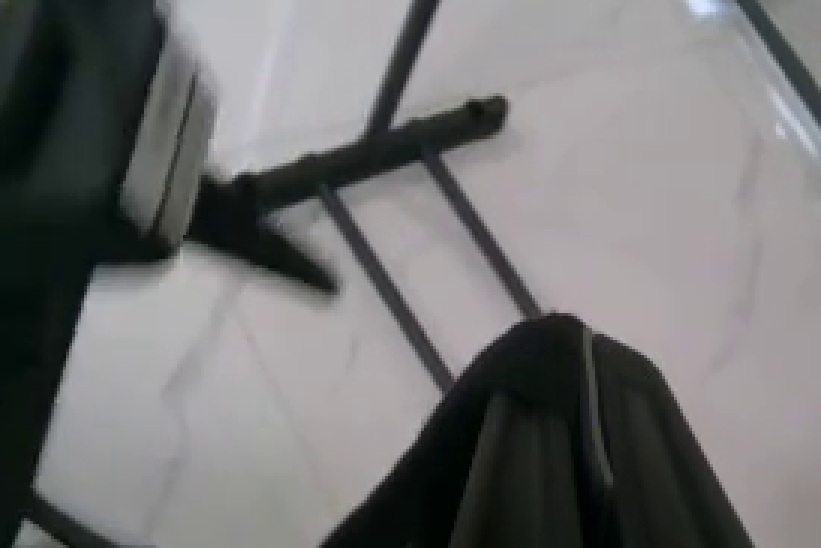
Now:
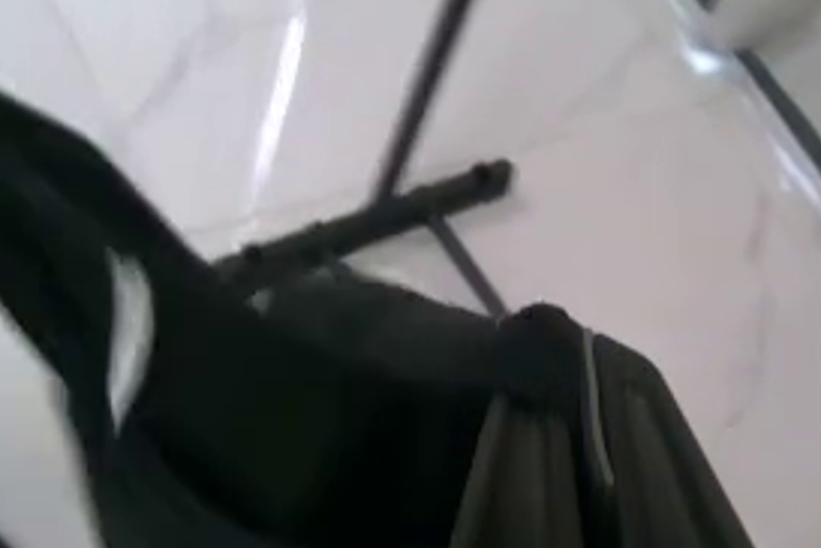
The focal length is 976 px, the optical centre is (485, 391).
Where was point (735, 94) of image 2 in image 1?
[732, 38]
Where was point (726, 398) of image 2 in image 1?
[713, 339]
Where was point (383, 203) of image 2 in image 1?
[377, 137]
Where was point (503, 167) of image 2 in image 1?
[498, 104]
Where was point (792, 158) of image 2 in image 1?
[787, 103]
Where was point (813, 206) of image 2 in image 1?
[806, 152]
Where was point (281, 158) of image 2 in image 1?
[275, 89]
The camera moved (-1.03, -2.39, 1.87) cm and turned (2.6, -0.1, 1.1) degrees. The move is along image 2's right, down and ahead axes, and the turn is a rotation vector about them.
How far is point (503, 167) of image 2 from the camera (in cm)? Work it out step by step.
In image 1: (498, 104)
Lens distortion: small
Corrected for the turn = (498, 104) rotated by (-2.6, 0.1, -1.1) degrees = (495, 151)
Parallax in y = 151 - 167 = -16 px
Pixels from centre = 151 - 391 = -240 px
Depth = (focal length × move down - pixels from centre × move ahead) / parallax = (976 × (-2.39) - (-240) × 1.87) / (-16) = (-2332.64 - (-448.8)) / (-16) = -1883.84 / (-16) = 117.7 cm
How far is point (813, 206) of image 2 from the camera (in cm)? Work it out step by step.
In image 1: (806, 152)
Lens distortion: small
Corrected for the turn = (806, 152) rotated by (-2.6, 0.1, -1.1) degrees = (800, 192)
Parallax in y = 192 - 206 = -14 px
Pixels from centre = 192 - 391 = -199 px
Depth = (focal length × move down - pixels from centre × move ahead) / parallax = (976 × (-2.39) - (-199) × 1.87) / (-14) = (-2332.64 - (-372.13)) / (-14) = -1960.51 / (-14) = 140.0 cm
